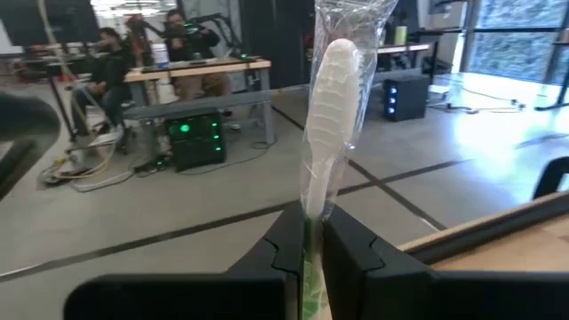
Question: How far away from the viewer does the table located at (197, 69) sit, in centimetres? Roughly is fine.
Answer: 260 centimetres.

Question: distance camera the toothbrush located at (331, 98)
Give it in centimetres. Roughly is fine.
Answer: 8 centimetres.

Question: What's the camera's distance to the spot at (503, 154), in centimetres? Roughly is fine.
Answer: 266 centimetres.

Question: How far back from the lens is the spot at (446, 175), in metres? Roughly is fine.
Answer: 2.36 metres.

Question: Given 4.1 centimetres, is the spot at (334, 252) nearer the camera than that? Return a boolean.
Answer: False

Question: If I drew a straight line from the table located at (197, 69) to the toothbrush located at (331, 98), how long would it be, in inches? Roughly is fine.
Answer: 109 inches.

